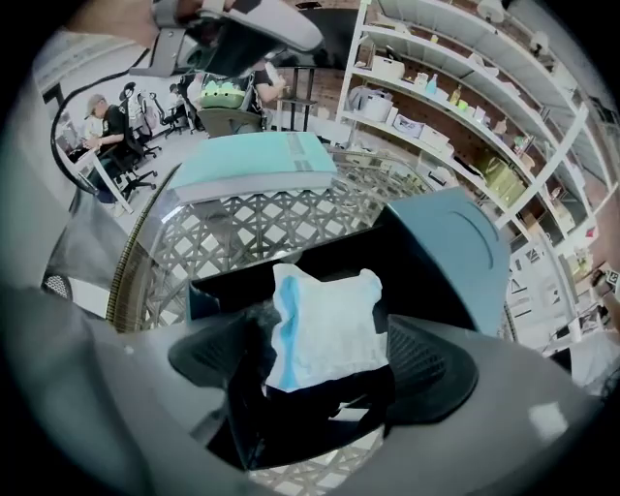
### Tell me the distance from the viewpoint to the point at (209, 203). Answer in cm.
About 19.7 cm

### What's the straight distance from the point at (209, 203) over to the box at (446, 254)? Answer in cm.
About 30.1 cm

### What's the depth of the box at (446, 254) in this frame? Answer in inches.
About 4.0 in

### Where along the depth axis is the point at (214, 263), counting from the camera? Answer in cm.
About 15.2 cm

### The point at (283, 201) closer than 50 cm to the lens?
Yes

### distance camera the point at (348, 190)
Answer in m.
About 0.261 m

